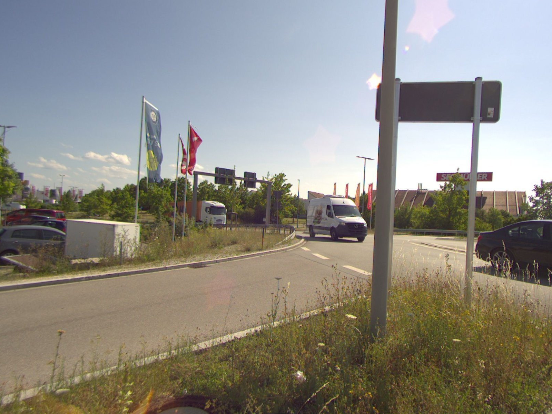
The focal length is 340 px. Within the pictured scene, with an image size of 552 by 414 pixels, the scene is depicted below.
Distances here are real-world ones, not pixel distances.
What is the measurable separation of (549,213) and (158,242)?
58756 mm

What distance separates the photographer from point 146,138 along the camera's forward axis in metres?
17.8

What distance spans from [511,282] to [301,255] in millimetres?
5827

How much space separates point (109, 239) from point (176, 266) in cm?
625

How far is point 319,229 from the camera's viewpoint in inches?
860

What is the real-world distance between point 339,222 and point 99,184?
37.8 m

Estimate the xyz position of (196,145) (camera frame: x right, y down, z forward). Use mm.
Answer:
(-5219, -3876, 22499)

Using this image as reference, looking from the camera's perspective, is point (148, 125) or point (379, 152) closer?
point (379, 152)

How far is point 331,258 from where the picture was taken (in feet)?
34.9

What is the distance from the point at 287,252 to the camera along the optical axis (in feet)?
39.6

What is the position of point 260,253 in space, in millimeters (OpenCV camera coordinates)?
(-524, 1533, 11698)

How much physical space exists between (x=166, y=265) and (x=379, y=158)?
264 inches

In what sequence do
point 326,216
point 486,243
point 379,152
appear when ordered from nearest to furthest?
point 379,152, point 486,243, point 326,216

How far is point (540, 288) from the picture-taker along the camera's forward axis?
6.70 metres

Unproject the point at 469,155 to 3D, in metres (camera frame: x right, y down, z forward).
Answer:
(2.38, -0.61, 4.12)

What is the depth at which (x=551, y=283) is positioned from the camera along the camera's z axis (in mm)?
7219

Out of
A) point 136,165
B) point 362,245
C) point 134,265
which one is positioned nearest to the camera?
point 134,265

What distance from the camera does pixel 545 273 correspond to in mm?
8631

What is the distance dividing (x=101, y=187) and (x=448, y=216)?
49.7m

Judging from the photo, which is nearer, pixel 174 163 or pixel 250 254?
pixel 250 254

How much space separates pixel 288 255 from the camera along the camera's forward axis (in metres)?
11.0

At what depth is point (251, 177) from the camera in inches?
1870

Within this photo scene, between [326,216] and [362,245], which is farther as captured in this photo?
[326,216]
